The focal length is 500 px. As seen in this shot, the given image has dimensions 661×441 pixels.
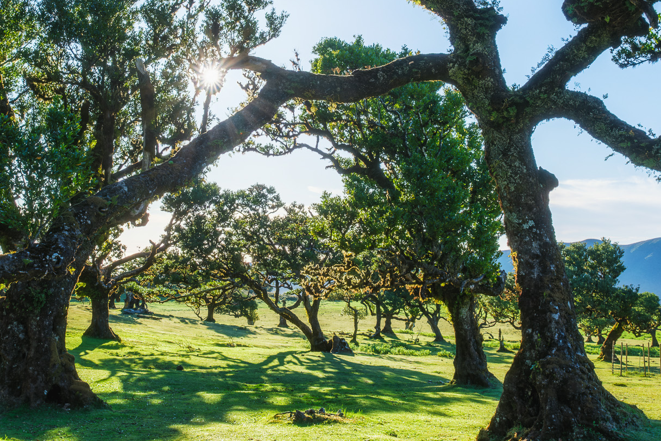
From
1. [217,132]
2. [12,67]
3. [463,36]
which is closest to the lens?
[217,132]

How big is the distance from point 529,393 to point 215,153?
6878mm

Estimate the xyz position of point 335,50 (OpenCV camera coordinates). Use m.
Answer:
(0.16, -7.70, 22.46)

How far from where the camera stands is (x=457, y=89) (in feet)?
34.5

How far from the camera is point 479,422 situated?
13.9 metres

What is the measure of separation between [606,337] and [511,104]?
42803 mm

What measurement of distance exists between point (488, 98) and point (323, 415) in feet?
27.4

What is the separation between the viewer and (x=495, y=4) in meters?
10.9

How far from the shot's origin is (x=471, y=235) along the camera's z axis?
63.3 ft

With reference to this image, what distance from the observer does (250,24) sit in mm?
19257

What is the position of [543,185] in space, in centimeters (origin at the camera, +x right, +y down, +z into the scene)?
(397, -70, 1002)

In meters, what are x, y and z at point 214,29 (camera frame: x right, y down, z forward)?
(-3.69, -6.04, 15.28)

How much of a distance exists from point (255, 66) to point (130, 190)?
12.4 feet

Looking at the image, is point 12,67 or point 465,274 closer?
point 12,67

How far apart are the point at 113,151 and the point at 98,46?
4.65 metres

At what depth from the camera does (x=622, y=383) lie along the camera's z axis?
83.0 ft

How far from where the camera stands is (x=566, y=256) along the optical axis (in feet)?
156

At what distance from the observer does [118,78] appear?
51.5 feet

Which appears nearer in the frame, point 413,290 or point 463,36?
point 463,36

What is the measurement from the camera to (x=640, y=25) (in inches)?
403

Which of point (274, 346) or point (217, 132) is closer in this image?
point (217, 132)

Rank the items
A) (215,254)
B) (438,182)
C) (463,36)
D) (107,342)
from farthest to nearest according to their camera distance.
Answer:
(215,254), (107,342), (438,182), (463,36)

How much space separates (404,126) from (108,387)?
14.5 meters
